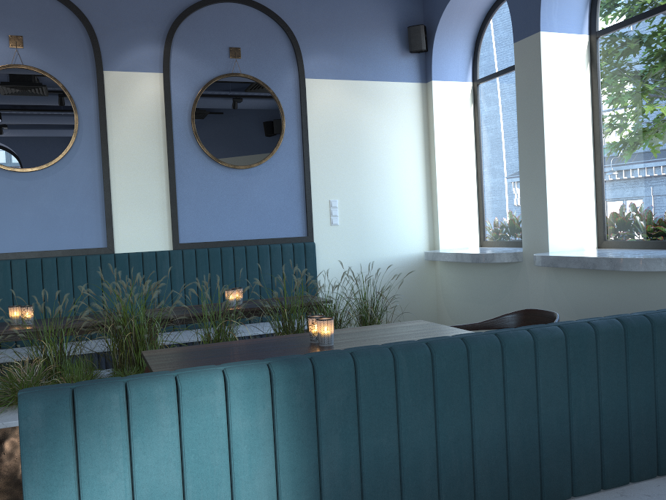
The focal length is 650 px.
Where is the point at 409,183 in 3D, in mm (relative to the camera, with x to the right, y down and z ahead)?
(762, -660, 6469)

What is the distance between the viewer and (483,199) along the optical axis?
21.6 ft

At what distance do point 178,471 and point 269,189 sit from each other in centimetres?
460

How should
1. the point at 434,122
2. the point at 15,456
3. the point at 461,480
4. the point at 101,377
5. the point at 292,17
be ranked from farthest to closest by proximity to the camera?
the point at 434,122
the point at 292,17
the point at 101,377
the point at 15,456
the point at 461,480

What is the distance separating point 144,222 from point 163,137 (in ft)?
2.47

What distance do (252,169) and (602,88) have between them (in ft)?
9.82

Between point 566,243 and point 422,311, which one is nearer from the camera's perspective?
point 566,243

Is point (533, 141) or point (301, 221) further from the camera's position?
point (301, 221)

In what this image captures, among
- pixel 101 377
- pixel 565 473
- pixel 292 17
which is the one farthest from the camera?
pixel 292 17

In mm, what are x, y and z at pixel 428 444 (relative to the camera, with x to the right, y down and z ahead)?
(249, 508, 1696)

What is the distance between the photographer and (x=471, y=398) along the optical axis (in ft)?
5.75

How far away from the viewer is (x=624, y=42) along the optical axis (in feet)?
15.8

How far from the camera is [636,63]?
186 inches

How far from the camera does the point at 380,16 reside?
633 centimetres

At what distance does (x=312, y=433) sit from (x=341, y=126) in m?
4.89

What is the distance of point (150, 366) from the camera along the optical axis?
258 cm

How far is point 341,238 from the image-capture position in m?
6.21

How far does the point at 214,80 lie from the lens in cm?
571

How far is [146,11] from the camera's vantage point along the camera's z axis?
18.1ft

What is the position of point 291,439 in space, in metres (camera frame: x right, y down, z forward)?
(-0.10, 0.45, 1.56)

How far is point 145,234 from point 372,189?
2188 millimetres

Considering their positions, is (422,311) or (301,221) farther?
(422,311)

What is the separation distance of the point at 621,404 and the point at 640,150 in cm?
334
